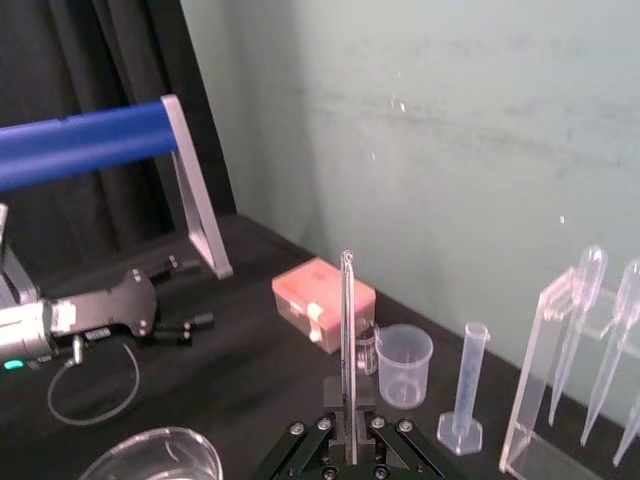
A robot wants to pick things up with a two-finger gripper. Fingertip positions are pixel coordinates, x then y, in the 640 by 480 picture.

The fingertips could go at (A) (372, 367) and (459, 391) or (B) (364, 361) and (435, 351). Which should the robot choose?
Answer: B

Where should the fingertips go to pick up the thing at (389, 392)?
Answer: [[370, 388], [438, 348]]

